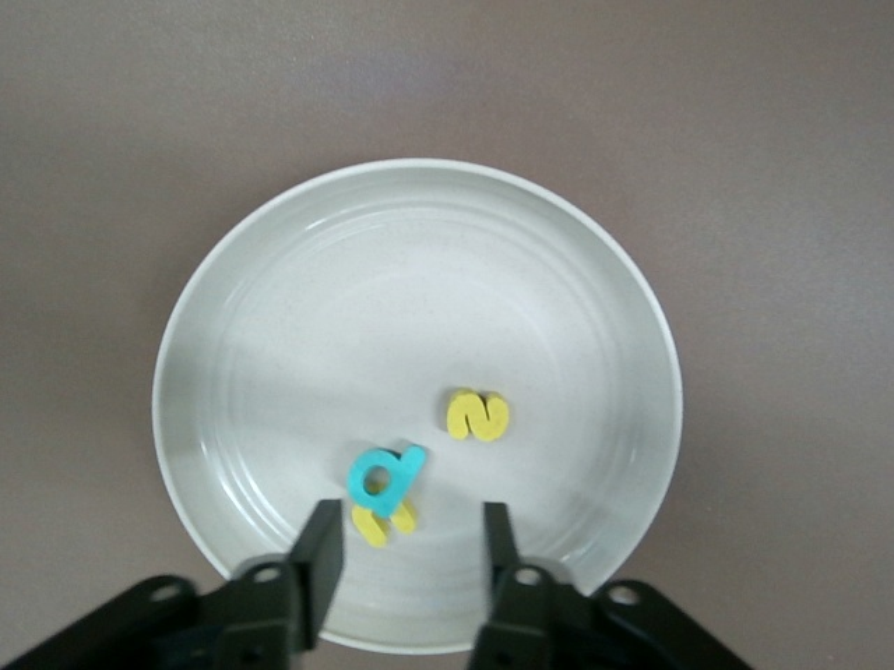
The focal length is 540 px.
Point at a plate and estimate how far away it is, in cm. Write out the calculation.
Position in the image: (393, 285)
Edge pixels: (179, 511), (651, 292)
Size in the image = sqrt((651 - 179)^2 + (511 - 292)^2) = 520 px
Real size: about 19.6 cm
Depth = focal length * real size / size in the image = 540 * 19.6 / 520 = 20.4 cm
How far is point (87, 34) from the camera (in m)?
0.19
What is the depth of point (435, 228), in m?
0.20
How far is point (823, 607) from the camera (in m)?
0.26
